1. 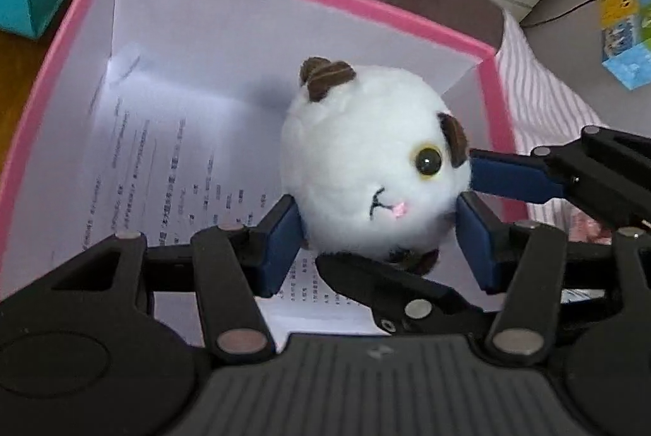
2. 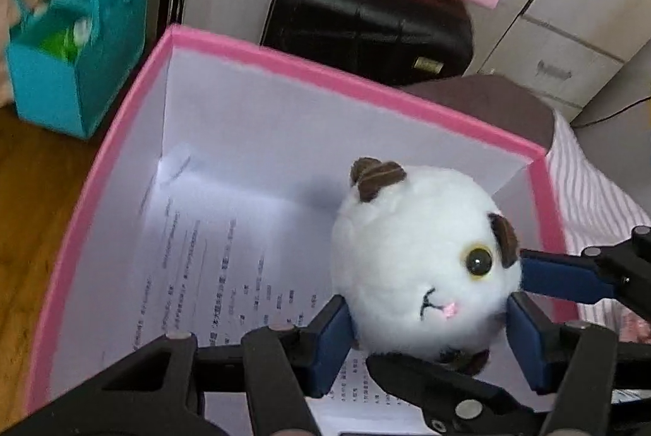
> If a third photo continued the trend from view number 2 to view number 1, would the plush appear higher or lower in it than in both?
higher
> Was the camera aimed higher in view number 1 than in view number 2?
no
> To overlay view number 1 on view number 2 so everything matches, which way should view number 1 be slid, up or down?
down
